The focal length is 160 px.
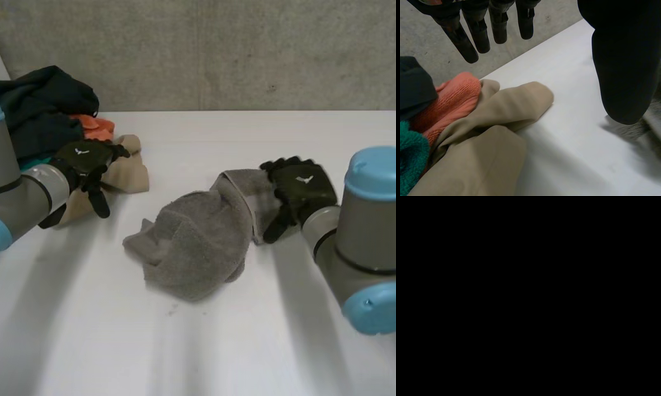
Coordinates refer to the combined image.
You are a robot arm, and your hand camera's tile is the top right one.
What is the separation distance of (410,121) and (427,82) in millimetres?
51

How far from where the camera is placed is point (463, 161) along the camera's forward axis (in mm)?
158

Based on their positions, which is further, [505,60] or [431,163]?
[505,60]

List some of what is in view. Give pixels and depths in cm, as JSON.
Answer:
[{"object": "teal cloth", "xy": [410, 159], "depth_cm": 16.2}]

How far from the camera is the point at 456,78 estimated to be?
0.25 m

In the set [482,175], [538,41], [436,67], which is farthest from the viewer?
[538,41]

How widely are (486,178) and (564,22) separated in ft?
2.33

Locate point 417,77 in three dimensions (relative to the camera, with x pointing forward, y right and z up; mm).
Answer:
(187, -135, 25)

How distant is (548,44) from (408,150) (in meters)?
0.57

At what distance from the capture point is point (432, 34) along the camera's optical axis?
1.564 feet

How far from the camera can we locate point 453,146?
7.98 inches

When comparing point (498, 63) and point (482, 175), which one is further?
point (498, 63)

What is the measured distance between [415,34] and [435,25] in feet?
0.19

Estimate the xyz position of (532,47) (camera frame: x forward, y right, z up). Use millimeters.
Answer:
(662, 8, 212)

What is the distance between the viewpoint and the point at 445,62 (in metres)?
0.52

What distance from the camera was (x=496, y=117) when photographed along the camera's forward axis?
220mm

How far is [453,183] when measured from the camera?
5.70 inches

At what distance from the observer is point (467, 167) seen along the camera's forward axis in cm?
15.5
